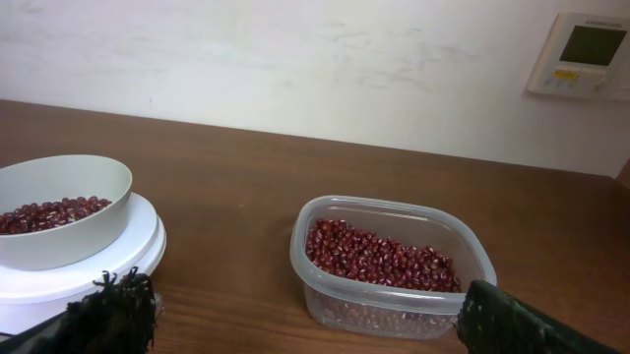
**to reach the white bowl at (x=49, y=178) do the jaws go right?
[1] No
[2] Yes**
1

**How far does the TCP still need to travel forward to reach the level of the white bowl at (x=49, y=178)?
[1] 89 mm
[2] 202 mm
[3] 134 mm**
2

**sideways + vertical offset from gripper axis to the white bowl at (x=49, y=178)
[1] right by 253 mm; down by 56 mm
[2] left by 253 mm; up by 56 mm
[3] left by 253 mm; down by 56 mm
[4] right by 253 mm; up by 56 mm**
3

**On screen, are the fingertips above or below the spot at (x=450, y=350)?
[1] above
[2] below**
1

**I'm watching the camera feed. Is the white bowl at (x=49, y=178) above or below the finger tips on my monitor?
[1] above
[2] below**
1

